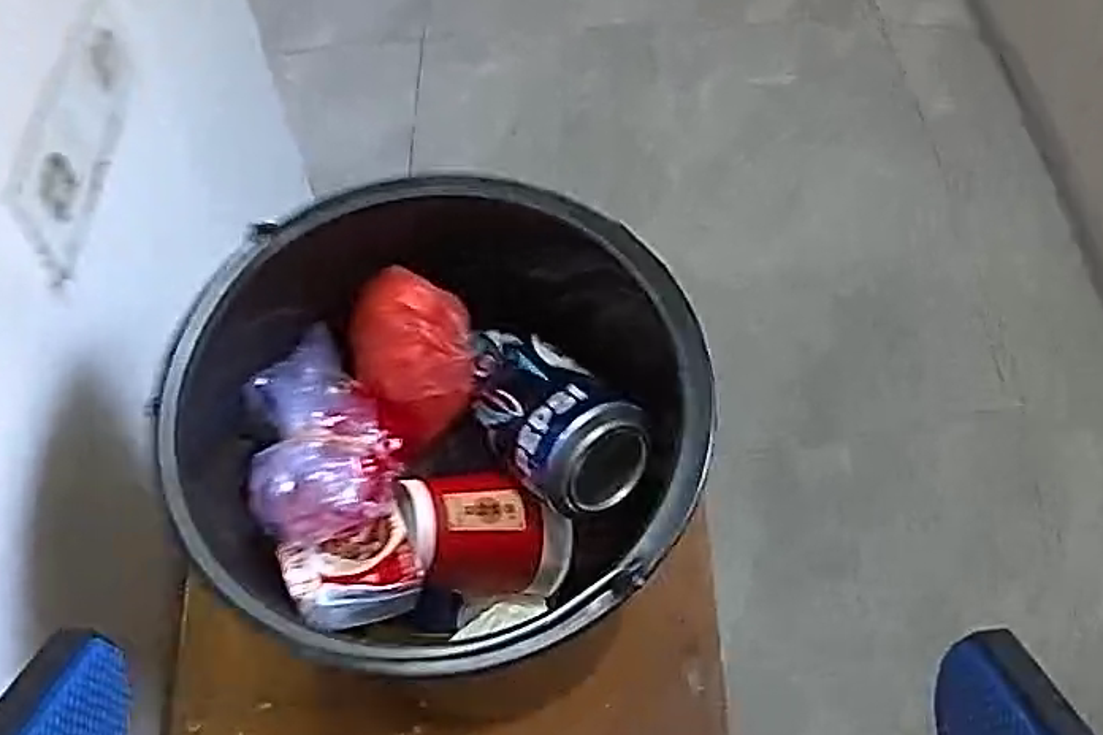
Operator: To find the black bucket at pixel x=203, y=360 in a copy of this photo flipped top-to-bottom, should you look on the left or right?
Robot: left
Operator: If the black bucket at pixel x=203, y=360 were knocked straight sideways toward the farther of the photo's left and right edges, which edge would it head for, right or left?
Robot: right
